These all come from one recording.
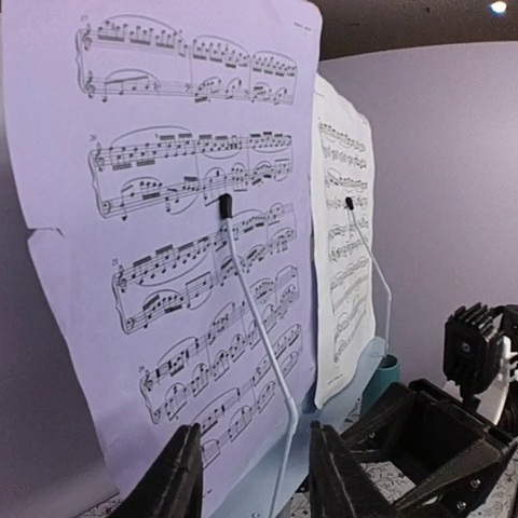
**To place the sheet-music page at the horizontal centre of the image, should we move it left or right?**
left

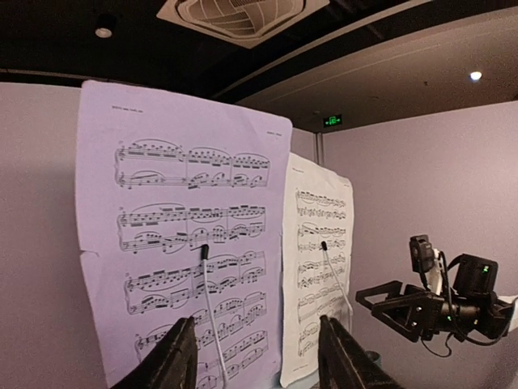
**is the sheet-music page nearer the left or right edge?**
left

